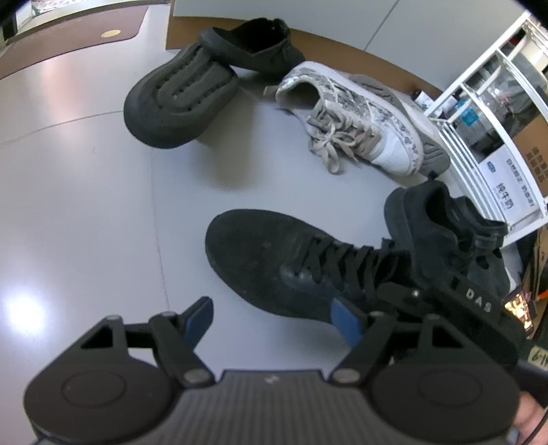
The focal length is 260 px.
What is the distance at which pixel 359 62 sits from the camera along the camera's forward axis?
1.825 ft

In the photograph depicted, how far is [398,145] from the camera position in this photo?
0.370 meters

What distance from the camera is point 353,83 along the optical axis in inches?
14.47

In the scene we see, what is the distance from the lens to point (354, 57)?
536 millimetres

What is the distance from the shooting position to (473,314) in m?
0.111

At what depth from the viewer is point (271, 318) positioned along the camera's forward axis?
0.915ft

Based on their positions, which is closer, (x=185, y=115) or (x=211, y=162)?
(x=185, y=115)

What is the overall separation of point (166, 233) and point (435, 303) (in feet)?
0.891

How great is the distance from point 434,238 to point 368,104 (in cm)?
24.1

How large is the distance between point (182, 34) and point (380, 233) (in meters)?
0.558

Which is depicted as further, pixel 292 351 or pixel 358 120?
pixel 358 120

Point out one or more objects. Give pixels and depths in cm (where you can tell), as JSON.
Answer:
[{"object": "grey sole", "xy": [435, 154], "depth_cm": 44.4}, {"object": "grey floor", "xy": [79, 205], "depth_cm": 25.1}, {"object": "white wire rack", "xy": [480, 113]}]

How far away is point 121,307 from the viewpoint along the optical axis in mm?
232

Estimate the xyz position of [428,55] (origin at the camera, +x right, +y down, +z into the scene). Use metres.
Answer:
(0.499, -0.589, 0.514)

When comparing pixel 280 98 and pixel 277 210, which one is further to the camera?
pixel 280 98

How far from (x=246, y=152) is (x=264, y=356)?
276mm

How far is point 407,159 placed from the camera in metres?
0.377

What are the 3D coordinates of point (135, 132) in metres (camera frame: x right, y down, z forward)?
(-0.130, -0.106, 0.206)
